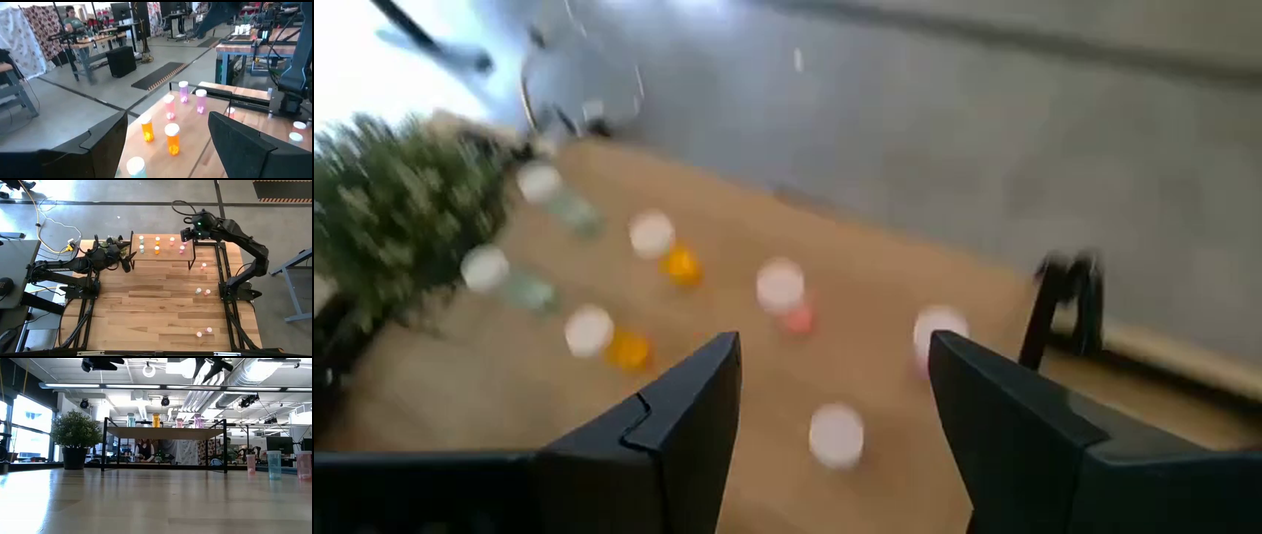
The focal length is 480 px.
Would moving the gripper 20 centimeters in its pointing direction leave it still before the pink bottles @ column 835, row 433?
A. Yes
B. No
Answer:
B
